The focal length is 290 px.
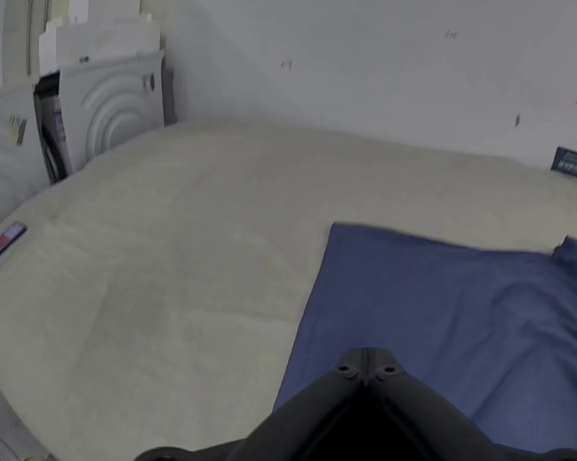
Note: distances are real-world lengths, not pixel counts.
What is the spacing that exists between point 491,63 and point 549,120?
0.355 meters

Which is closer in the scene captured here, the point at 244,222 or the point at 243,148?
the point at 244,222

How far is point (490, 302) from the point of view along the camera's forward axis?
334mm

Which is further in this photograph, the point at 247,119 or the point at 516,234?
the point at 247,119

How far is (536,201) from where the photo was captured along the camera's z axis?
0.600 metres

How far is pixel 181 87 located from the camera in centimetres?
135.5

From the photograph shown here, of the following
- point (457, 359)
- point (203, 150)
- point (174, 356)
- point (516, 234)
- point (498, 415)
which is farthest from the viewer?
point (203, 150)

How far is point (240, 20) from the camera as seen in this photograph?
1086mm

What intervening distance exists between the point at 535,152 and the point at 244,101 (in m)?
1.317

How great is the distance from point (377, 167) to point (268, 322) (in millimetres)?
570

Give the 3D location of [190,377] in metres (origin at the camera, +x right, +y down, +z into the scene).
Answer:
(-0.114, 0.155, 0.290)

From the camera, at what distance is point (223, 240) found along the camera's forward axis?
1.611 ft

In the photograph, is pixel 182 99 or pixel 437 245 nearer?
pixel 437 245

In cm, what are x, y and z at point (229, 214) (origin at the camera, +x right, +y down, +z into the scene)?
(-11.4, -3.0, 56.0)

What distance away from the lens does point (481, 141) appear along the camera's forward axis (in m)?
0.971

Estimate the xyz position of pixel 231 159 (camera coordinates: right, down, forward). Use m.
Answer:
(-0.165, -0.193, 0.807)

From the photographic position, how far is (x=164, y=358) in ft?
1.013

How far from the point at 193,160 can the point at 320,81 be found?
63.9cm

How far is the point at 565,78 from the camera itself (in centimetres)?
68.5

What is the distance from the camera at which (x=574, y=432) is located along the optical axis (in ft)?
0.518

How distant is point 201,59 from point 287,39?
1.482 ft

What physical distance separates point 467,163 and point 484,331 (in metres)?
0.742

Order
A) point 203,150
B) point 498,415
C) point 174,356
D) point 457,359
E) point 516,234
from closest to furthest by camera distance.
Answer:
point 498,415, point 457,359, point 174,356, point 516,234, point 203,150
